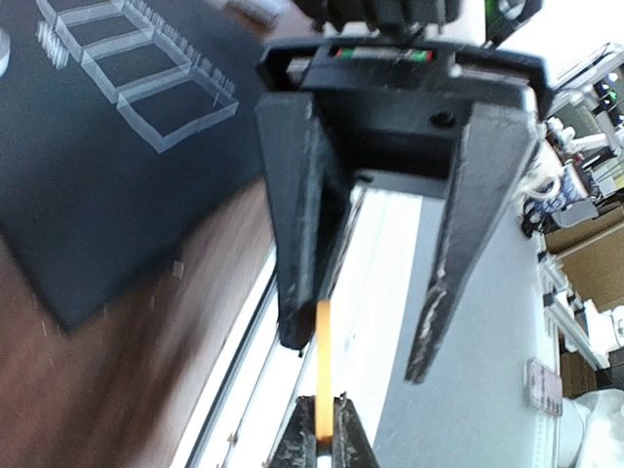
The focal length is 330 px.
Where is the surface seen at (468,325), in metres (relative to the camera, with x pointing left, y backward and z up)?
(-0.181, -0.368, -0.101)

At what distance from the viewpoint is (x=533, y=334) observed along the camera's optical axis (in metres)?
0.470

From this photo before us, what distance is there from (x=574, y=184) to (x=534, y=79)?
0.634 m

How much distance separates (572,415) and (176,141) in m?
0.844

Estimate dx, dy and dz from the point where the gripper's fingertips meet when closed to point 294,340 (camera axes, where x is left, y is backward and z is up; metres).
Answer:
(0.009, -0.007, 0.021)

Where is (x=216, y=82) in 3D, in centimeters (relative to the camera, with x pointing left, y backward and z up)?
(11.1, -30.9, 17.1)

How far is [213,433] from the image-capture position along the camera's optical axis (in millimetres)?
180

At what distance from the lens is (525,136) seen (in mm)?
71

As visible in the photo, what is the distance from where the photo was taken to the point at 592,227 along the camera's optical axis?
234.9cm

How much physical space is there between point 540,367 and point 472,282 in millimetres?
207

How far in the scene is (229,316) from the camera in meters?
0.224

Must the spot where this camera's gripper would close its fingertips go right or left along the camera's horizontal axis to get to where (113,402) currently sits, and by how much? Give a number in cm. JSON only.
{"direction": "left", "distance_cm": 12.7}

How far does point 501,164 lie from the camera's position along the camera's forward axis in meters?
0.074

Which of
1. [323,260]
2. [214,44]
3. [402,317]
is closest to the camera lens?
[323,260]

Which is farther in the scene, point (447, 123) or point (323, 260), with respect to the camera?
point (323, 260)

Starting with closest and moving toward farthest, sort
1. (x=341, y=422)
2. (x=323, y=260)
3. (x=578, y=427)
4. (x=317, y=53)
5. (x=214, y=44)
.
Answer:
(x=341, y=422), (x=317, y=53), (x=323, y=260), (x=214, y=44), (x=578, y=427)

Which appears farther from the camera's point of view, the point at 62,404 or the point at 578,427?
the point at 578,427

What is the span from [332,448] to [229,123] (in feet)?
0.965

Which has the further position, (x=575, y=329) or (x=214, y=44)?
(x=575, y=329)

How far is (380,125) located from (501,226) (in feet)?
1.820

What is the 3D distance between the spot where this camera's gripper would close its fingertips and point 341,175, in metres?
0.087

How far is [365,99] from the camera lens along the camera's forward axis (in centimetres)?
9.2

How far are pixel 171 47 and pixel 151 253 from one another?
0.251m

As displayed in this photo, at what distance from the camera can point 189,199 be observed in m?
0.234

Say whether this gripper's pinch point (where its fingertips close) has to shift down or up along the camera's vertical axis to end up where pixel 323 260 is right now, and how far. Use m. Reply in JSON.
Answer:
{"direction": "up", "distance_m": 0.046}

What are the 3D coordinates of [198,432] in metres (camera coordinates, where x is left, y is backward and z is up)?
(0.078, -0.176, -0.121)

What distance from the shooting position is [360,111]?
0.097 m
